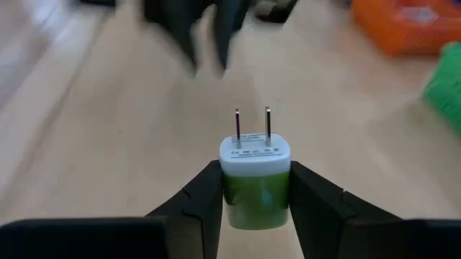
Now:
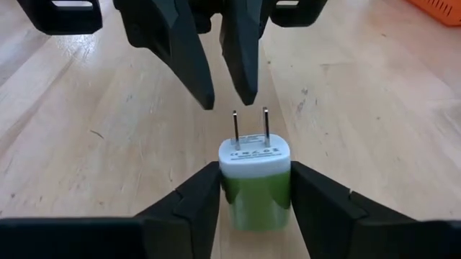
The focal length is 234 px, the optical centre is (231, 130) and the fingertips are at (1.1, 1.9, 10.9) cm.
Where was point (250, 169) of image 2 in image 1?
[251, 168]
